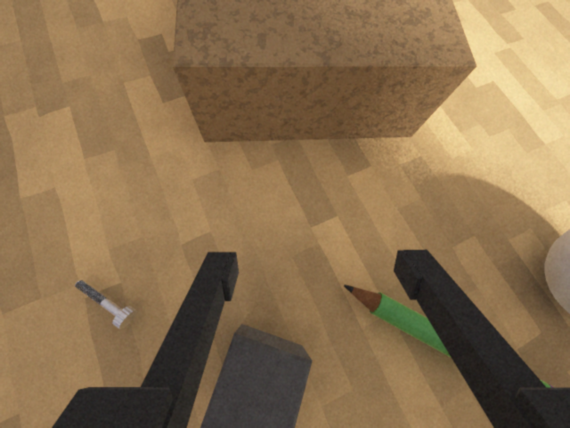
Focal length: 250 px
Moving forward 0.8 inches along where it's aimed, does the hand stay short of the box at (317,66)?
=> Yes.
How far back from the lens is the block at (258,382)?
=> 3.6 inches.
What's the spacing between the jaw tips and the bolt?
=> 3.6 inches.
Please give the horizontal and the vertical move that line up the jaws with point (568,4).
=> Right by 8.8 inches, up by 5.0 inches.
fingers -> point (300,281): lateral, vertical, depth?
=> Left by 0.2 inches, down by 1.0 inches, forward by 0.7 inches.
